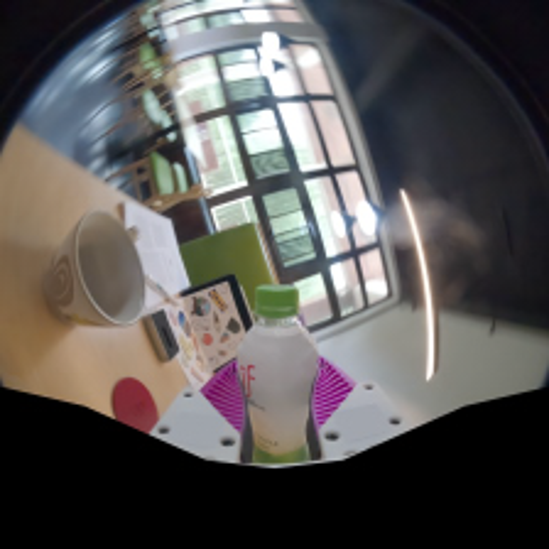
the spot at pixel column 197, row 243 distance from lens: 1.14 metres
the spot at pixel column 167, row 133 behind the spot at pixel column 226, row 253 (depth): 0.39 metres
estimated depth of the spot at pixel column 101, row 283: 0.18 metres
viewer distance to the spot at pixel column 290, row 212: 2.97 metres
depth at the spot at pixel column 104, row 341: 0.18 metres
estimated depth of the spot at pixel column 248, row 207: 2.88 metres
